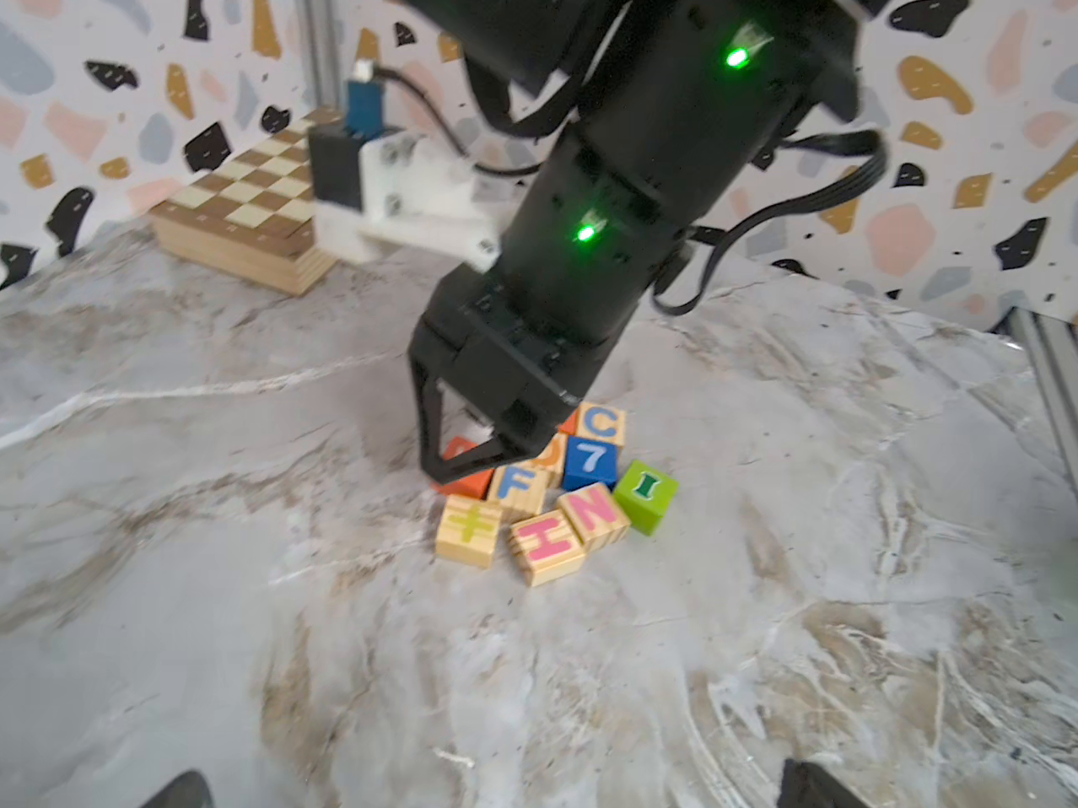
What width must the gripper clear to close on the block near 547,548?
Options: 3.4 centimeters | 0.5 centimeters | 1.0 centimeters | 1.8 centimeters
3.4 centimeters
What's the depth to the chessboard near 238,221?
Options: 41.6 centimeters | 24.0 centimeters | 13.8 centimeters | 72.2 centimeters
41.6 centimeters
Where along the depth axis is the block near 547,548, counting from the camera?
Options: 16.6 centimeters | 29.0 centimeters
29.0 centimeters
